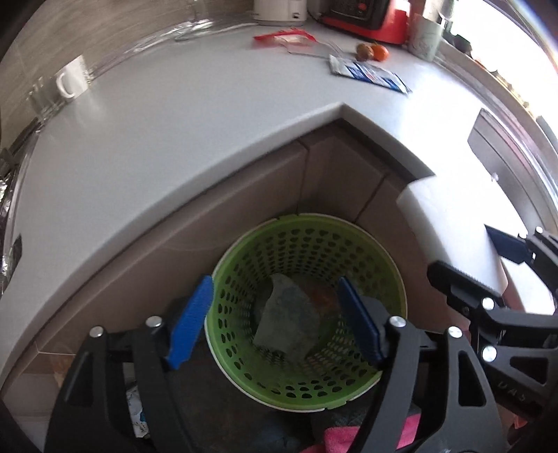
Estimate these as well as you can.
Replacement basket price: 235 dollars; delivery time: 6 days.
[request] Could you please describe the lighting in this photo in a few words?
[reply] Bright on the counter, darker below
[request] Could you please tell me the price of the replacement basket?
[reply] 235 dollars
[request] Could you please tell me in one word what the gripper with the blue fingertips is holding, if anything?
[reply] Nothing
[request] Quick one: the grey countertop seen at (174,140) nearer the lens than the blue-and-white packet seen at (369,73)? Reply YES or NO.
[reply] YES
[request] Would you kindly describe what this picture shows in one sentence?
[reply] A robot gripper is positioned above a green perforated basket beside a curved kitchen counter, with a second robot arm at the right and several small items on the countertop.
